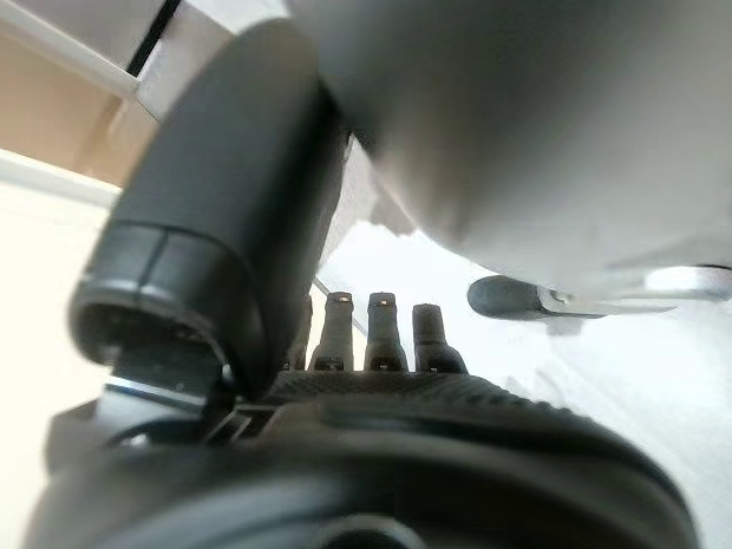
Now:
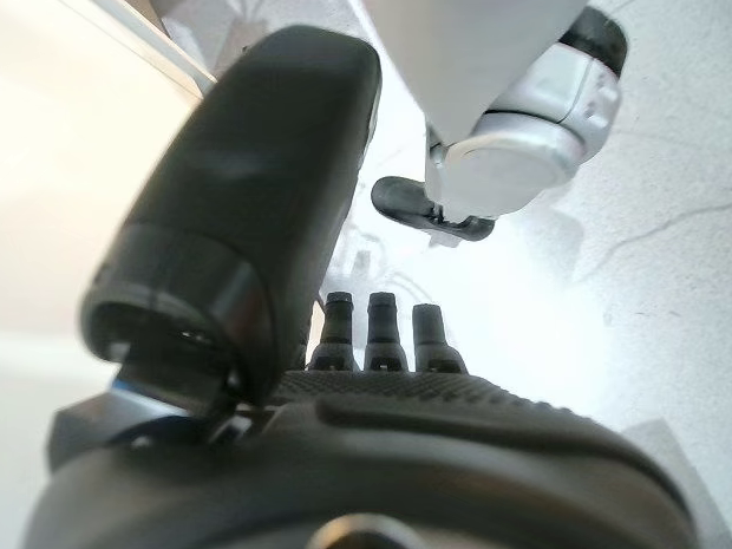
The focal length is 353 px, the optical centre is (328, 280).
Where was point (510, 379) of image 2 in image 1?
[710, 460]
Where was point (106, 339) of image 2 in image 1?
on the gripper
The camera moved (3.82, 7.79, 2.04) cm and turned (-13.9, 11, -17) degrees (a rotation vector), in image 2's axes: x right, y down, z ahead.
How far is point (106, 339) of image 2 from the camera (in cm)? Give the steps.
Match in image 1: it moves with the camera, so can't triangulate
Depth by eye ≈ 5.5 cm
